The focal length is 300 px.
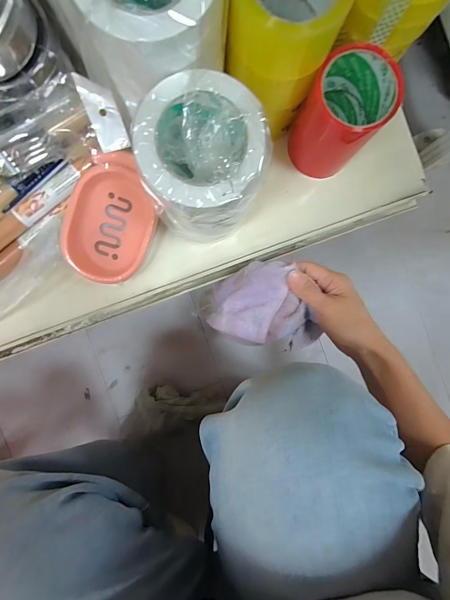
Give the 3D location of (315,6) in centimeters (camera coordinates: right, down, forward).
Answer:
(8.6, -28.0, 28.5)

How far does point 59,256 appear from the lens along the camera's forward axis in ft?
1.220

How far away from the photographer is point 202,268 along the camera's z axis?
426mm

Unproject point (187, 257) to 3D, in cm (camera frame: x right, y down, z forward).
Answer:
(-5.2, -5.9, 42.2)

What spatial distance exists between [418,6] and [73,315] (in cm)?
50.4

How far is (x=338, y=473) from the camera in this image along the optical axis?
0.595 feet

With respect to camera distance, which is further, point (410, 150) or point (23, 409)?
point (23, 409)

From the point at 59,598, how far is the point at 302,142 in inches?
19.33

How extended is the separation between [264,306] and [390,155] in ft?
0.956

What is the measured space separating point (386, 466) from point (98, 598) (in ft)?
0.789

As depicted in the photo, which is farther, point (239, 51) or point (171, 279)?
point (171, 279)

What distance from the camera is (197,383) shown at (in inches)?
22.07

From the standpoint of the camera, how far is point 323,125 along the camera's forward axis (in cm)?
33.0

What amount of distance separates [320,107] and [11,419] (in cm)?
69.4

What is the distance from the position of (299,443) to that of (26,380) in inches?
21.96

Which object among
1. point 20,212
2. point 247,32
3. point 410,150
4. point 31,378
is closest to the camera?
point 247,32

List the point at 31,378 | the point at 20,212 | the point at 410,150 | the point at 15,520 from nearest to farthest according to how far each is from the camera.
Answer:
the point at 15,520 → the point at 20,212 → the point at 410,150 → the point at 31,378

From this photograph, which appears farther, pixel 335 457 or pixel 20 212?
pixel 20 212

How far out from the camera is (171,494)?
53.2cm

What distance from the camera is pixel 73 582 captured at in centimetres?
22.2

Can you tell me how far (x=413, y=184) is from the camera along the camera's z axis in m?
0.431

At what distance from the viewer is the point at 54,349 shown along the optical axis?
551 millimetres

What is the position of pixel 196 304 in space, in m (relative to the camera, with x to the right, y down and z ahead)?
(-0.053, 0.008, 0.561)
